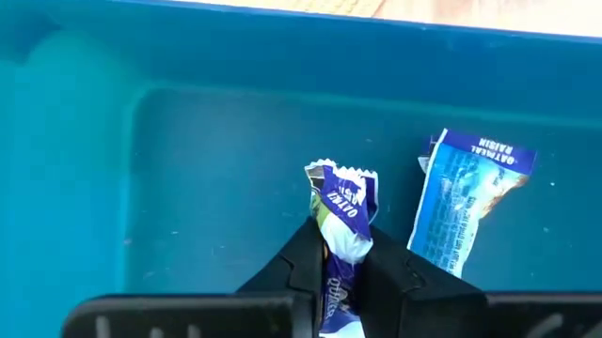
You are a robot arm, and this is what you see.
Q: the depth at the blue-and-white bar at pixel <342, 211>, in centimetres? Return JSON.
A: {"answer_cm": 8.6}
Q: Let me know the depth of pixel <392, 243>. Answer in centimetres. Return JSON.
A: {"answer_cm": 8.1}
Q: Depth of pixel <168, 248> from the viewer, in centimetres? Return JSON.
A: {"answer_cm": 14.8}
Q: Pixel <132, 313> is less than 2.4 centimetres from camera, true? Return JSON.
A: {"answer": false}
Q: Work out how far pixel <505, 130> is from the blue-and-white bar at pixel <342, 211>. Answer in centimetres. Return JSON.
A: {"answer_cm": 10.5}
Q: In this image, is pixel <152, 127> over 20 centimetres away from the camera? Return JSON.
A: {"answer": false}
